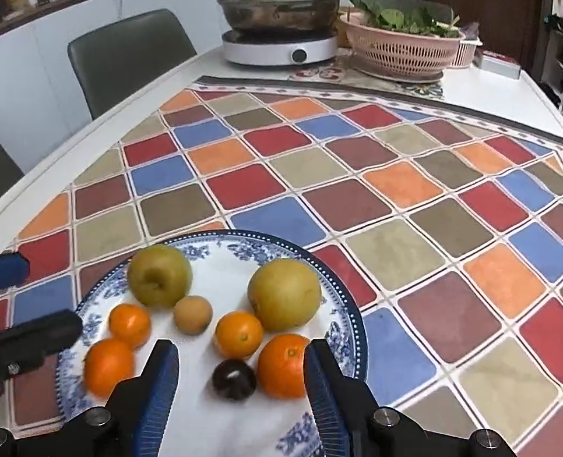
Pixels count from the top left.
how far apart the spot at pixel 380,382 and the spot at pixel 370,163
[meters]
about 0.261 m
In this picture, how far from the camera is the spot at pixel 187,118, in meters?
about 0.525 m
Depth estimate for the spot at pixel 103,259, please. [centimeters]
about 30.7 cm
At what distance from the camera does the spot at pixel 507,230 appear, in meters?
about 0.319 m
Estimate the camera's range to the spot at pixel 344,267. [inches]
about 11.5 in
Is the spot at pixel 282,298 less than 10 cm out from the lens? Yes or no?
no
